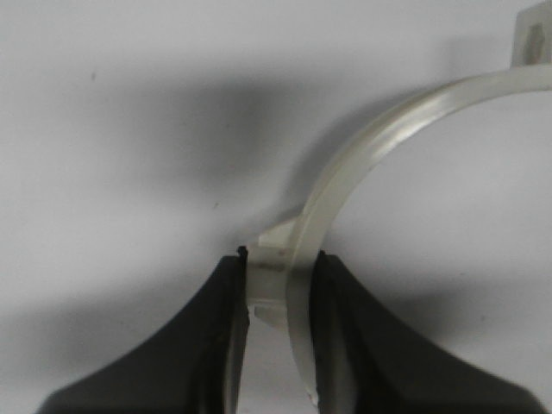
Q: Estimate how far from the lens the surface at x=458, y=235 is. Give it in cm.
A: Close to 15.7 centimetres.
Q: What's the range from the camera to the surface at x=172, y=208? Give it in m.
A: Around 0.135 metres.
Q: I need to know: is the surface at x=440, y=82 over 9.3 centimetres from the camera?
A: Yes.
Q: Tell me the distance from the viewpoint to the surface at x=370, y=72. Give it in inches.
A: 5.6 inches.
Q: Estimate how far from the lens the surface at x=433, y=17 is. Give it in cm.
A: I'd say 14.6 centimetres.
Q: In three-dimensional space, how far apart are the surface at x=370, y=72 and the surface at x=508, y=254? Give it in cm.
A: About 8.8 centimetres, straight-line.
